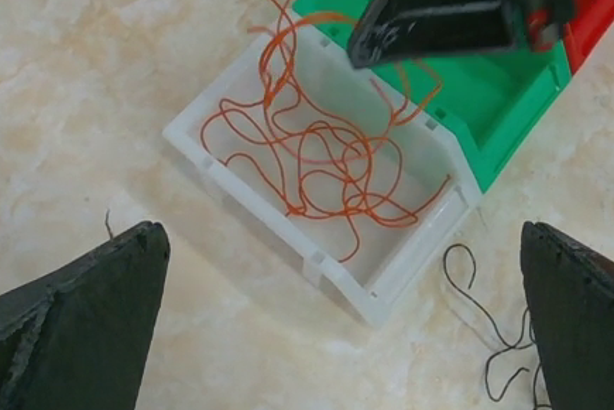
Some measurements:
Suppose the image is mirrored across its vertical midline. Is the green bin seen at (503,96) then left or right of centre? left
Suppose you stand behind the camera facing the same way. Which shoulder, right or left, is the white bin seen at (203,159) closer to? left
